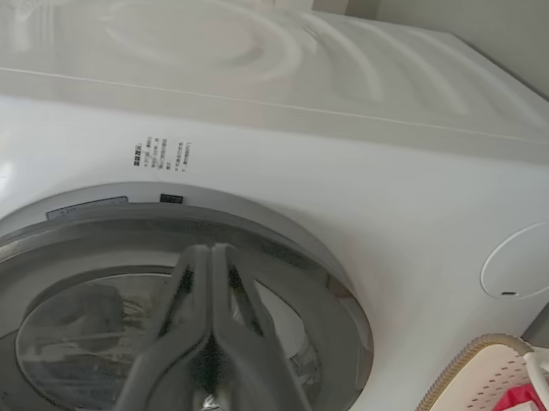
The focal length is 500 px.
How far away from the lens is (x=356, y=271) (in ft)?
1.68

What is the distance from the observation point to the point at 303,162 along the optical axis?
1.463 feet

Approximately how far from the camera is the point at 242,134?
1.398 ft

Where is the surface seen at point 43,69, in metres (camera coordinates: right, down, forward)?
(-0.209, -0.123, 0.426)

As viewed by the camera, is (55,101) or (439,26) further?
(439,26)

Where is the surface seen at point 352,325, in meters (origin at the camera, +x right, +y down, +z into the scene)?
(0.072, 0.117, 0.498)

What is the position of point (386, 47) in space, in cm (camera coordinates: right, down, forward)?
(14.4, -21.0, 70.2)

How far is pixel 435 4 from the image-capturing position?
0.97 meters

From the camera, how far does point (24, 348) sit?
516 mm

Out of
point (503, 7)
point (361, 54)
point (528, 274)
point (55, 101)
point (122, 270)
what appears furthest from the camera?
point (503, 7)

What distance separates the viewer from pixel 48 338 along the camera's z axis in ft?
1.71

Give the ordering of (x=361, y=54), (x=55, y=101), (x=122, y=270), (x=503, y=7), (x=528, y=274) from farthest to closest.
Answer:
(x=503, y=7) > (x=361, y=54) > (x=528, y=274) > (x=122, y=270) > (x=55, y=101)

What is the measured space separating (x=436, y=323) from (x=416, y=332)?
0.02m

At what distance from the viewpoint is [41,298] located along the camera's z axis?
1.564 feet

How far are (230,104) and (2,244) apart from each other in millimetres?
233

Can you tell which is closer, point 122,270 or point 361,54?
point 122,270

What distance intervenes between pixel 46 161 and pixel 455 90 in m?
0.47

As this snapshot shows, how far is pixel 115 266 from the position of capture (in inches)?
18.22

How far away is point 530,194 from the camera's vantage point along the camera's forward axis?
502 millimetres

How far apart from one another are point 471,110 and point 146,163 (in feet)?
1.19

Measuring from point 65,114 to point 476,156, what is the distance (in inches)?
14.22

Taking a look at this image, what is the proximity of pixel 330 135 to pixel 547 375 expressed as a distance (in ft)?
0.98

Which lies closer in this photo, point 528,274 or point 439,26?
point 528,274
